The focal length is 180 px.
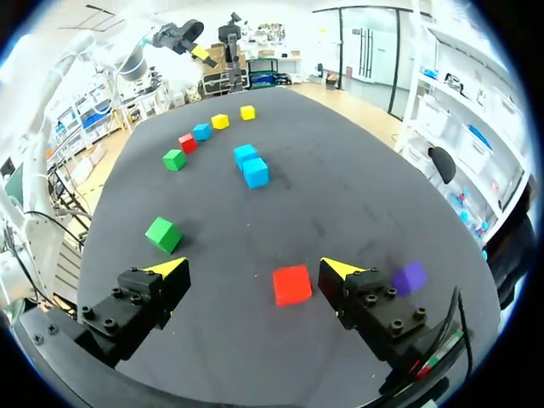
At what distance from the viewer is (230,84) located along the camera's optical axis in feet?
7.20

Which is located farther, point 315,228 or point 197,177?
point 197,177

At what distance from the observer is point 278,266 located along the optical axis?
18.3 centimetres

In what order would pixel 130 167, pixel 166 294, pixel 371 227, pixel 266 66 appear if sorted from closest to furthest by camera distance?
pixel 166 294 < pixel 371 227 < pixel 130 167 < pixel 266 66

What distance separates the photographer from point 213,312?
15.0 cm

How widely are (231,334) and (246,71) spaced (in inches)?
151.60

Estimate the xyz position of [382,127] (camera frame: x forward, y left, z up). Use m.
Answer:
(2.038, -1.766, 1.046)

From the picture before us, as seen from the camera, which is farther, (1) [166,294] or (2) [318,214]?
(2) [318,214]

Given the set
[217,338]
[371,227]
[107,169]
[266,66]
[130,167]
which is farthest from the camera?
[266,66]

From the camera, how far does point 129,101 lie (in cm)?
147.1

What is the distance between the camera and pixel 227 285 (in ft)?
0.56

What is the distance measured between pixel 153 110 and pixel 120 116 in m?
0.84

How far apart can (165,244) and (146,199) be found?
130 millimetres

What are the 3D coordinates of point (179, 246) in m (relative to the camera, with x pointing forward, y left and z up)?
(0.205, 0.103, -0.061)

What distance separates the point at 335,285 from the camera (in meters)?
0.08

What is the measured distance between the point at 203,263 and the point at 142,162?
0.32 meters

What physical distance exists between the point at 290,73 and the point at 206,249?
14.982 ft

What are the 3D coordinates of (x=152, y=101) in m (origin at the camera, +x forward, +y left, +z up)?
(2.626, 2.086, 1.870)

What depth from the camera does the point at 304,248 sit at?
0.20 metres

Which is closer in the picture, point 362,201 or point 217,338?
point 217,338

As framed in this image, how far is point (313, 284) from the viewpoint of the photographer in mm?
165

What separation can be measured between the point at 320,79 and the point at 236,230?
4.67 meters

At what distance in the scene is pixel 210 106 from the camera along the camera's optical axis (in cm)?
57.6
